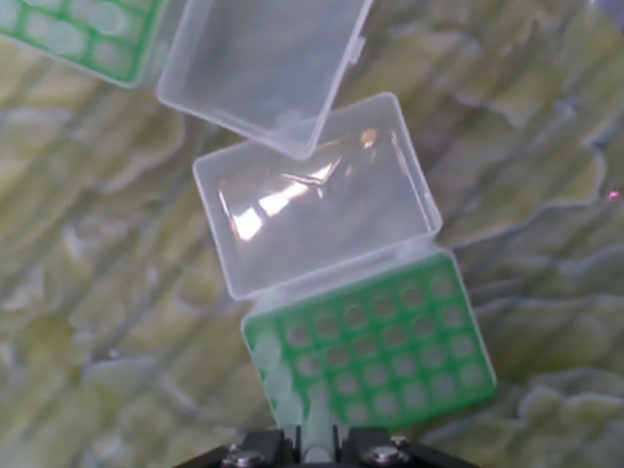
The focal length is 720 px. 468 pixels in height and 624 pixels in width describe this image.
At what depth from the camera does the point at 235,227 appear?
523mm

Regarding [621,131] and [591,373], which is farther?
[591,373]

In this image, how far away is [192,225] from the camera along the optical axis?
52.3cm

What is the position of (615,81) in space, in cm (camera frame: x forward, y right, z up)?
(50.3, 21.1, 10.6)

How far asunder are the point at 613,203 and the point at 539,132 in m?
0.076

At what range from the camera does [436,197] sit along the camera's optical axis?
0.519 m

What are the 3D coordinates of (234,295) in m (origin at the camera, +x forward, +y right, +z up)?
(0.515, -0.055, -0.043)

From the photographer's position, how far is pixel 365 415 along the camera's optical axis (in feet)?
1.283

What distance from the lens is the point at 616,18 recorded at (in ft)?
1.634

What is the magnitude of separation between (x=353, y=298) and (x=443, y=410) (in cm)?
7.7

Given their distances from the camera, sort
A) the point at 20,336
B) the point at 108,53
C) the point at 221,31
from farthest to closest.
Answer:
the point at 20,336 > the point at 221,31 > the point at 108,53

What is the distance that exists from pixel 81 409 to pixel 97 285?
97 mm

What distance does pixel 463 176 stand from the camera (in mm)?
516

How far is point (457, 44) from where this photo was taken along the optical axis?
1.635ft

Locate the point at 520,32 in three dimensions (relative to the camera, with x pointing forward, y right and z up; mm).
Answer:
(497, 143, 138)

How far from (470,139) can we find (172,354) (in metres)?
0.268

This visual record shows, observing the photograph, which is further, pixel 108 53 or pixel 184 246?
pixel 184 246

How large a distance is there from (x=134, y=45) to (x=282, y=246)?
0.654 feet

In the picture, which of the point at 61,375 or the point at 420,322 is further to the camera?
the point at 61,375

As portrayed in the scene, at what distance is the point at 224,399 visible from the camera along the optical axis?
1.796 ft

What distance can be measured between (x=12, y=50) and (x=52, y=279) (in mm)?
160

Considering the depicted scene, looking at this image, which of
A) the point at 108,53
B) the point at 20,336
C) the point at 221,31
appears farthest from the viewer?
the point at 20,336

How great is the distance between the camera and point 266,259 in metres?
0.527
